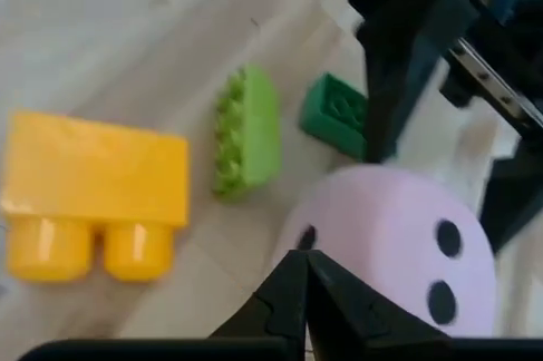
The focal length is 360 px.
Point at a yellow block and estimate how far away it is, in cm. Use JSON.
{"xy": [96, 179], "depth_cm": 13.4}
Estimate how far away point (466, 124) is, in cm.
32.6
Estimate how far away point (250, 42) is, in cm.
22.6
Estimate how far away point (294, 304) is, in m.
0.071
